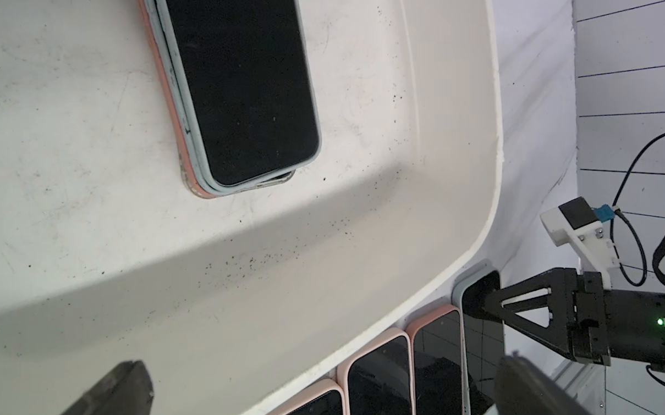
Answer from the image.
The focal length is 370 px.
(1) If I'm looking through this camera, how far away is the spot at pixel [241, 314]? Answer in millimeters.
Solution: 247 mm
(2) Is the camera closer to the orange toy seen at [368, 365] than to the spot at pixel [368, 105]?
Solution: not found
